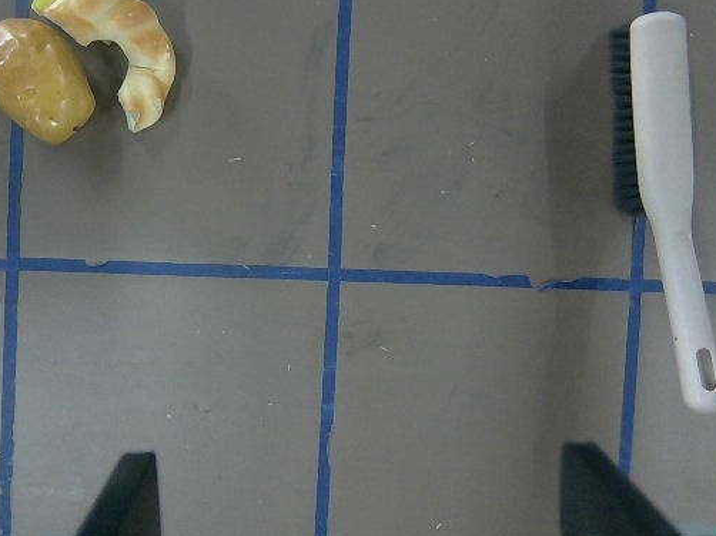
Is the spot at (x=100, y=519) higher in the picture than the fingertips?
No.

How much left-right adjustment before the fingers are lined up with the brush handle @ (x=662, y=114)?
Estimate: 23.3 centimeters right.

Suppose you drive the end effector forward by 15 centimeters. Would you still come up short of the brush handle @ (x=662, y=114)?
Yes

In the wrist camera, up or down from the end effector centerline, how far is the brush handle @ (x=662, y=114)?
That's 10.2 centimeters up, gripper frame.

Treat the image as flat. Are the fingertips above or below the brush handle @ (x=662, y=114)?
The fingertips appear below the brush handle @ (x=662, y=114) in the image.

